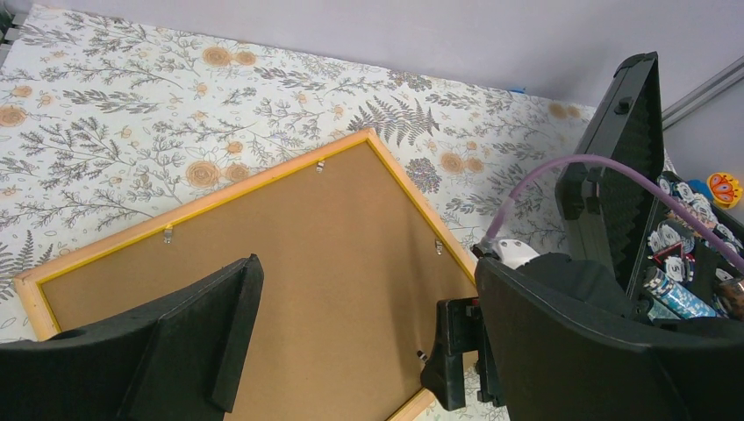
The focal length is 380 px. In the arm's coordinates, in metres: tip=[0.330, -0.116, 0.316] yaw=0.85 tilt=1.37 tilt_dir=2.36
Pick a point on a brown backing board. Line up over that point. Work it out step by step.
Brown backing board: at (337, 231)
Spot straight below the gripper: (292, 356)
Error right in the picture ≈ 0.041 m
Error up in the picture ≈ 0.150 m
Picture right, in the arm's axes = (cos(yaw), sin(yaw)) = (cos(0.85), sin(0.85)) = (0.660, 0.751)
Picture up, in the arm's axes = (-sin(yaw), cos(yaw)) = (-0.751, 0.660)
Move = error right · picture right + error up · picture up = 0.041 · (0.660, 0.751) + 0.150 · (-0.751, 0.660) = (-0.086, 0.130) m
New position = tip + move = (0.330, -0.116) + (-0.086, 0.130) = (0.244, 0.014) m
Length of the move = √((-0.086)² + 0.130²) = 0.156 m
Lined up already (within 0.02 m)? 0.156 ≥ 0.02, so no
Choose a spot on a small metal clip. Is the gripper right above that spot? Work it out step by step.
Small metal clip: at (168, 228)
Spot straight below the gripper: (292, 356)
Error right in the picture ≈ -0.151 m
Error up in the picture ≈ 0.128 m
Picture right, in the arm's axes = (cos(yaw), sin(yaw)) = (cos(0.85), sin(0.85)) = (0.660, 0.751)
Picture up, in the arm's axes = (-sin(yaw), cos(yaw)) = (-0.751, 0.660)
Move = error right · picture right + error up · picture up = -0.151 · (0.660, 0.751) + 0.128 · (-0.751, 0.660) = (-0.196, -0.029) m
New position = tip + move = (0.330, -0.116) + (-0.196, -0.029) = (0.134, -0.145) m
Length of the move = √((-0.196)² + (-0.029)²) = 0.198 m
Lined up (within 0.02 m)? 0.198 ≥ 0.02, so no
